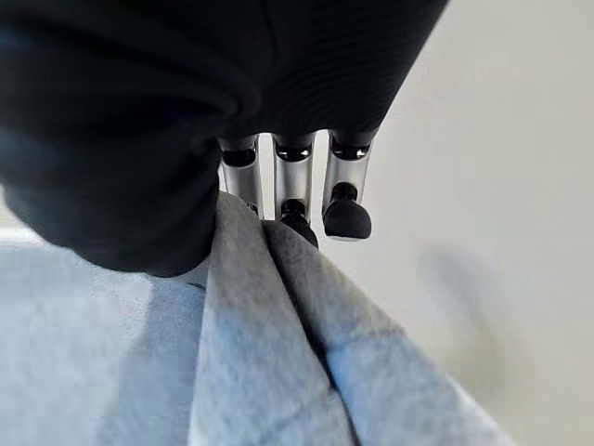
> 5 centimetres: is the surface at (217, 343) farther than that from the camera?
yes
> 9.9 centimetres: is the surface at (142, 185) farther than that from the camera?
no
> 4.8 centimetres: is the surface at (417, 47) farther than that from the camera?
yes
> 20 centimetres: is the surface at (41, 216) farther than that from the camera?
no
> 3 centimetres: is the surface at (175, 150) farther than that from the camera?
yes
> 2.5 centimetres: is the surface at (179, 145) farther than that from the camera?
yes
